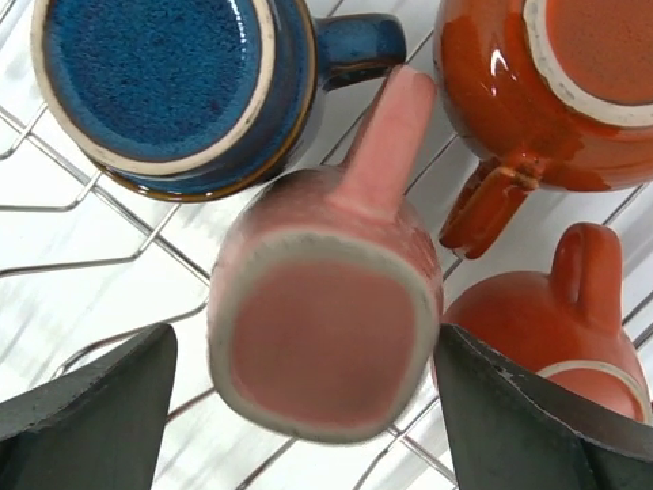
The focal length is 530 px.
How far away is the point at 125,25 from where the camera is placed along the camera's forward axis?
10.2 centimetres

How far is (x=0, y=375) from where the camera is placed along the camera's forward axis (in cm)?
22.5

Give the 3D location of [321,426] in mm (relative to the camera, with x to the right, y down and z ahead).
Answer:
(-1, 36, 104)

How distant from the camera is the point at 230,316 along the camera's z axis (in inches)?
3.96

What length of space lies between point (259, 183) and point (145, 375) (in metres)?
0.05

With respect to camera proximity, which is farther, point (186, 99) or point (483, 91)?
point (483, 91)

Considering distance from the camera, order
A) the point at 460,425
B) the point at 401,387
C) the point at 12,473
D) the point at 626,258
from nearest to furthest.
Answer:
the point at 12,473 → the point at 401,387 → the point at 460,425 → the point at 626,258

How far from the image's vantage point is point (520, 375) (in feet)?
0.34

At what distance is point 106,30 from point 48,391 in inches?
2.71

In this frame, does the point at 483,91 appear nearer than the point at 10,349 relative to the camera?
Yes

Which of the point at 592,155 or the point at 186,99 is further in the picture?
the point at 592,155

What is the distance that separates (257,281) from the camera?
3.91 inches

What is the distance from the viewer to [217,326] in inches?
4.01

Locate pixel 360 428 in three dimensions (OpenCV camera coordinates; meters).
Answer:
(0.007, 0.036, 0.104)

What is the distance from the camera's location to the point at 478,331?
0.15 meters

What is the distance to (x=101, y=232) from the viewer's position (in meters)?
0.21

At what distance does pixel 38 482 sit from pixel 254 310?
0.04 meters

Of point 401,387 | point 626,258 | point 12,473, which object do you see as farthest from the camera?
point 626,258

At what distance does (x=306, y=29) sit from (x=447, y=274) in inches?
4.62

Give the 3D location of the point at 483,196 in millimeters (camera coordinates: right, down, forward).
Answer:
(41, -13, 141)

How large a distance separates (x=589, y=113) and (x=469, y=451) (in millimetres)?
79

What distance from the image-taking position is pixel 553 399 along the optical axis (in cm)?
9.1
